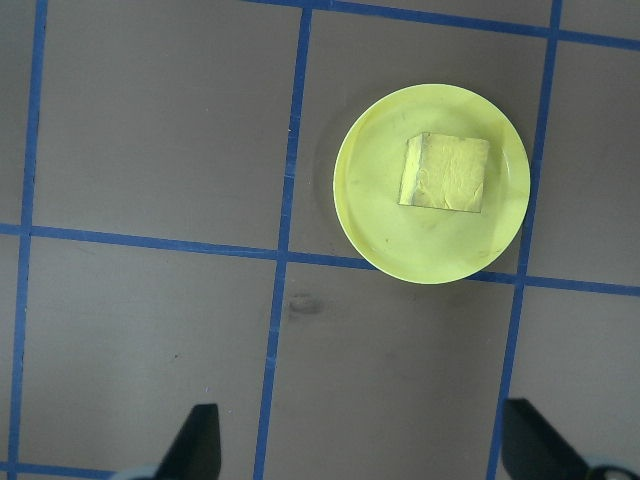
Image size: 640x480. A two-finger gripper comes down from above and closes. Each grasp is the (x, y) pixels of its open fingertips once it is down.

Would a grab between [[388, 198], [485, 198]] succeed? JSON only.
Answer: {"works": true}

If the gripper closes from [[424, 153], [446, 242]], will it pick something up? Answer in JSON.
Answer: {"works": false, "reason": "finger_hits_object"}

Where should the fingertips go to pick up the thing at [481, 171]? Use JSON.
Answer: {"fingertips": [[395, 161], [487, 175]]}

